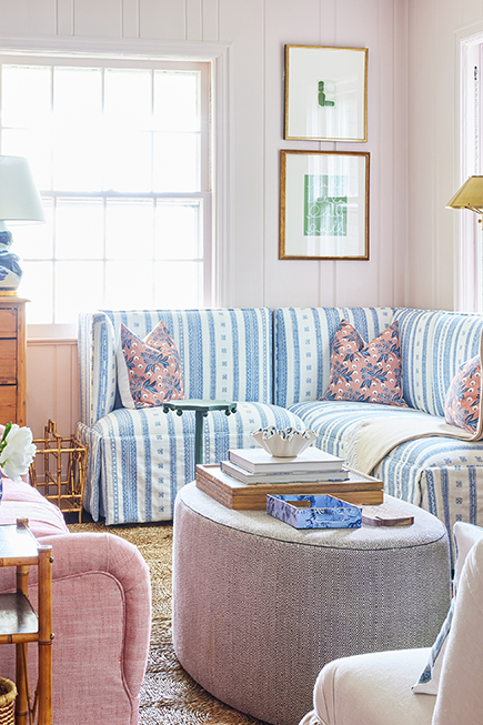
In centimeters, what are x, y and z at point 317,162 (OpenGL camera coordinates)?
(43, 113, -657)

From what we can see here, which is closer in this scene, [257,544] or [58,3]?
[257,544]

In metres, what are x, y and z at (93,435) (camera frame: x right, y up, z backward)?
(-0.72, -0.36, -5.64)

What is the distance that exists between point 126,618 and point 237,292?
4278 mm

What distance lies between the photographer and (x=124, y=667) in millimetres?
2314

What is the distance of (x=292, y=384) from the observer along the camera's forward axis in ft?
20.5

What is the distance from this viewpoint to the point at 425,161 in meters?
6.44

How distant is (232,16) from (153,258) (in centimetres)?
139

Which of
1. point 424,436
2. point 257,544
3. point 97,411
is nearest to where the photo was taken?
point 257,544

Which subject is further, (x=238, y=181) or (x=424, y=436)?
(x=238, y=181)

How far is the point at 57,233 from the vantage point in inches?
249

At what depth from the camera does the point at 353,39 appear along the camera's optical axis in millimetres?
6606

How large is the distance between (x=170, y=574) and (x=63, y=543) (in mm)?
2309

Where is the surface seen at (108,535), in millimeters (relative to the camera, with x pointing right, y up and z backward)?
(-261, -339, -2263)

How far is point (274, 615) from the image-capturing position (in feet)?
9.32

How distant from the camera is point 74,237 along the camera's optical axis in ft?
20.9

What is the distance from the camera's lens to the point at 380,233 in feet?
22.0

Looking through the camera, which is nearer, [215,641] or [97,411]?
[215,641]

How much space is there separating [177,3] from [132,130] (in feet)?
2.35

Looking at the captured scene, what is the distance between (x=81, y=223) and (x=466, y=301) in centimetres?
212

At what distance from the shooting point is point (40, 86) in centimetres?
628

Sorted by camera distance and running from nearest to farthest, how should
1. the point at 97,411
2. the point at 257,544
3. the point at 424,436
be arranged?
the point at 257,544
the point at 424,436
the point at 97,411

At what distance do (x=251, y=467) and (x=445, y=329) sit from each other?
265cm
